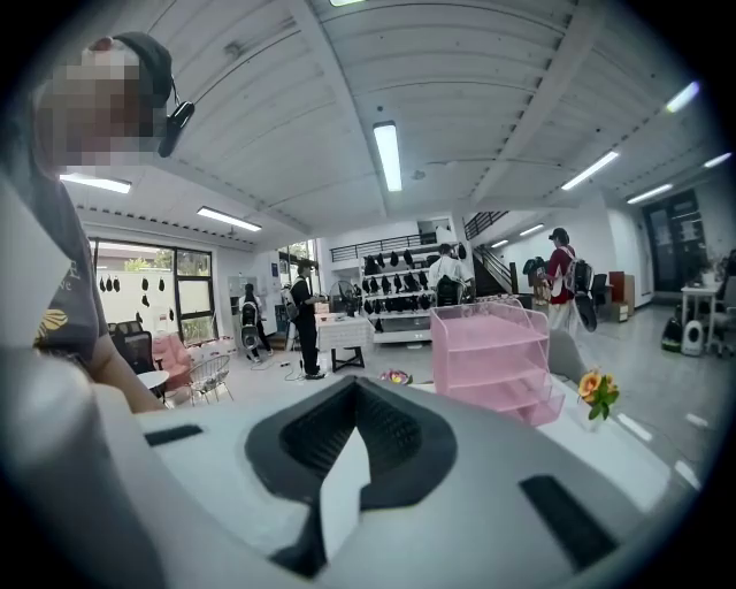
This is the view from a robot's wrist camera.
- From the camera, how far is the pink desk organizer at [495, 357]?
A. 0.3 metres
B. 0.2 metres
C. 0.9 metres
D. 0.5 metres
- A.
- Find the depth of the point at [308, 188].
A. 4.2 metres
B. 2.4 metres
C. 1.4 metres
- B.
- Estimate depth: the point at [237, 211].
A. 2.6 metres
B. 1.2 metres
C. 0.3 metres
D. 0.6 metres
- A.
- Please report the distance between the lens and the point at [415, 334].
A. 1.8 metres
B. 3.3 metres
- B.
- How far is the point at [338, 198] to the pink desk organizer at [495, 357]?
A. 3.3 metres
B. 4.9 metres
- A.
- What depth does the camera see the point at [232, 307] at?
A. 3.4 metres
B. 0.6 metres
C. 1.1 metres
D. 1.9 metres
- A.
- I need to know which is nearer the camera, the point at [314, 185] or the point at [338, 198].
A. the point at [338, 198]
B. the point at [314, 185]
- B.
